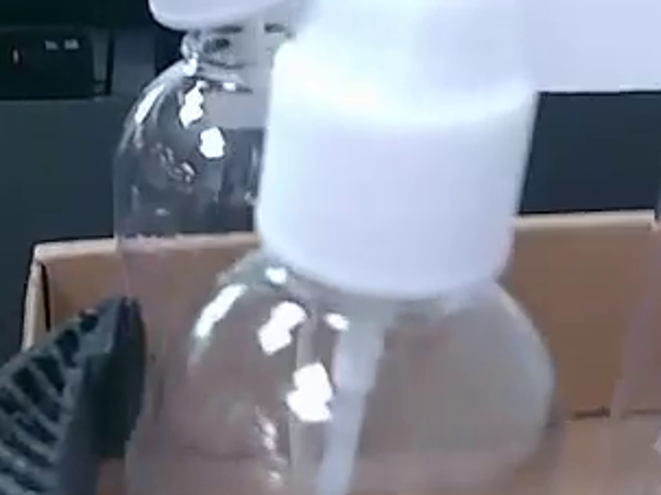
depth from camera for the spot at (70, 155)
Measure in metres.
About 0.306 m
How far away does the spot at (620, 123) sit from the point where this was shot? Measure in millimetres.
About 371 mm
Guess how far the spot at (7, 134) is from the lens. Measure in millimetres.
About 317 mm
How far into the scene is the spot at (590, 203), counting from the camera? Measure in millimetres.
About 316 mm
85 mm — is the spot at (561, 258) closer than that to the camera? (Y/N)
N
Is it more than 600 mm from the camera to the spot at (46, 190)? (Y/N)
N
